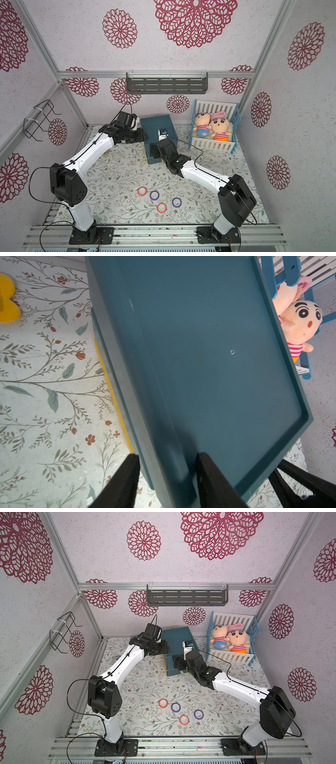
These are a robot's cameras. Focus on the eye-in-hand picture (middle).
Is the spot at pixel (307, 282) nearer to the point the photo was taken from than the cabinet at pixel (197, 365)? no
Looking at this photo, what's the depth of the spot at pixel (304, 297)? 45.4 cm
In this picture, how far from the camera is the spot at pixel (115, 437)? 27.7 cm
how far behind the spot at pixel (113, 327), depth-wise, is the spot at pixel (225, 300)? 4.4 cm
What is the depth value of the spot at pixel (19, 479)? 21.8 cm
